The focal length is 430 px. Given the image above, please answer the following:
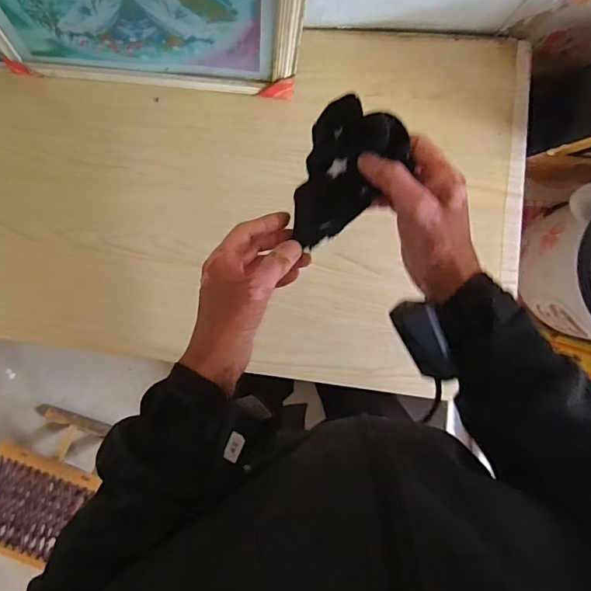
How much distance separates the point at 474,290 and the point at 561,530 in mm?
158

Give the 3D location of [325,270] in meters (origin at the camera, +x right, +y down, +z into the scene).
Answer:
(0.042, -0.045, 0.708)

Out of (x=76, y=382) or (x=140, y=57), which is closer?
(x=140, y=57)

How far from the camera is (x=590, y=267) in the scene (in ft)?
2.320

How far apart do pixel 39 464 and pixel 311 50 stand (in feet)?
4.177

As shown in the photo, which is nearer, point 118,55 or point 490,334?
point 490,334

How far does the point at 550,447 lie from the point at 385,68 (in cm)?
54.3

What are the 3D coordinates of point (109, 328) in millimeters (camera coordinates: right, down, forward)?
(-323, 54, 720)

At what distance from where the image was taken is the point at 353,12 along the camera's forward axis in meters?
0.612

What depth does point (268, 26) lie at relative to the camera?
0.516 metres

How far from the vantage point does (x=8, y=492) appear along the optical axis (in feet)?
3.814

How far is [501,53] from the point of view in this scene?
0.685 m

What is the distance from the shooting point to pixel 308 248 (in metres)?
0.461

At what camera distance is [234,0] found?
48.6cm

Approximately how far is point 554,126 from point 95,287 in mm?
811

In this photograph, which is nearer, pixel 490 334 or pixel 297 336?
pixel 490 334

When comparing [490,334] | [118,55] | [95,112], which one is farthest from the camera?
[95,112]

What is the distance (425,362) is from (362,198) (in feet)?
0.507

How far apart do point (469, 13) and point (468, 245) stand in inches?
16.85

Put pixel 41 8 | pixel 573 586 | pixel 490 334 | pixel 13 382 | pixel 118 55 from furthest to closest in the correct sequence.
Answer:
pixel 13 382, pixel 118 55, pixel 41 8, pixel 490 334, pixel 573 586

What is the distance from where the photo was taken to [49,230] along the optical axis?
0.688m

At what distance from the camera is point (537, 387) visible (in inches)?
14.67

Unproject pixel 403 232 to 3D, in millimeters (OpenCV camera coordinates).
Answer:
(91, -60, 403)
